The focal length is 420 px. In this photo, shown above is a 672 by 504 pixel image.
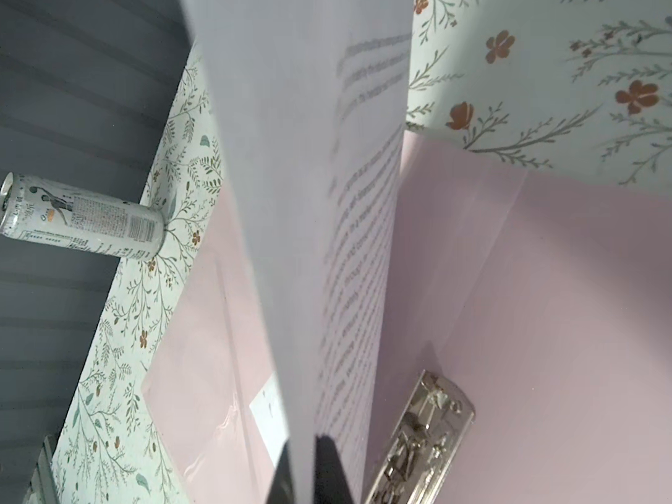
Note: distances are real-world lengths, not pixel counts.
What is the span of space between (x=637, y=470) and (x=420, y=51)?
0.745ft

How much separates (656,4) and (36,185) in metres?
0.450

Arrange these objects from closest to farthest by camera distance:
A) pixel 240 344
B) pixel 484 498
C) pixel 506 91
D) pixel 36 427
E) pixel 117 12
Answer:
1. pixel 484 498
2. pixel 506 91
3. pixel 240 344
4. pixel 117 12
5. pixel 36 427

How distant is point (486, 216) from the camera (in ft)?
0.721

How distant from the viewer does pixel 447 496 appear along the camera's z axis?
8.29 inches

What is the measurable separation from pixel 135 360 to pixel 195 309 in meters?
0.122

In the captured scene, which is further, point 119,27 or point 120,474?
point 119,27

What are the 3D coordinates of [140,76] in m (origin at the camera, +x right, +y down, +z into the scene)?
(-0.249, -0.208, 0.502)

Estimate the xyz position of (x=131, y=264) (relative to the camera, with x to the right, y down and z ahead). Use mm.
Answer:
(-249, 14, 494)

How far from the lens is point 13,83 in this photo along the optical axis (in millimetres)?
421

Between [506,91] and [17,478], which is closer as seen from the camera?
[506,91]

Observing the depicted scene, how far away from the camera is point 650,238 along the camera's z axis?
0.175 m

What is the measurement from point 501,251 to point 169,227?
1.171 feet

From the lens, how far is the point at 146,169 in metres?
0.545

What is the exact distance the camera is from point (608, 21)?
0.197 m

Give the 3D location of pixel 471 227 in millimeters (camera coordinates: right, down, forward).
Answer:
(70, -13, 224)

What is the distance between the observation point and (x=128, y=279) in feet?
1.619

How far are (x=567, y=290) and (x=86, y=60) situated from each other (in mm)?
525

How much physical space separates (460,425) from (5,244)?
1.723 feet

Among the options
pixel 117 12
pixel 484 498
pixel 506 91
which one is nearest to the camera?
pixel 484 498

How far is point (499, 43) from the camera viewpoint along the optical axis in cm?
23.1

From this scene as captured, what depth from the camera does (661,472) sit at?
16.2 centimetres
